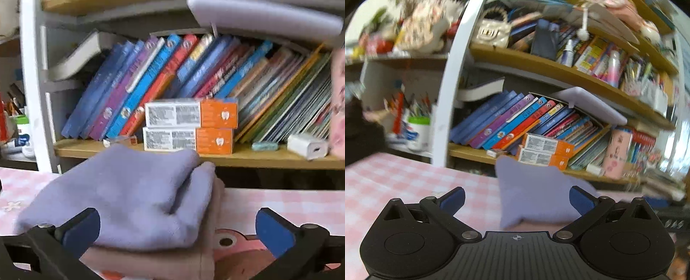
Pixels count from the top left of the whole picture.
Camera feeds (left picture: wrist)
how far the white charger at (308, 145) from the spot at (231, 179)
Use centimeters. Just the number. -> 13.5
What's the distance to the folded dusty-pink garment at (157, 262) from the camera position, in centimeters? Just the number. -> 19.8
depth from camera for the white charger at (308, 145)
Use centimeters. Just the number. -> 35.0
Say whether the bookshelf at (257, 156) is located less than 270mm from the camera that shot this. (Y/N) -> N
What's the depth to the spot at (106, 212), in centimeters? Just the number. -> 22.5
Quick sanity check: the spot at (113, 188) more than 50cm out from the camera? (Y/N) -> N
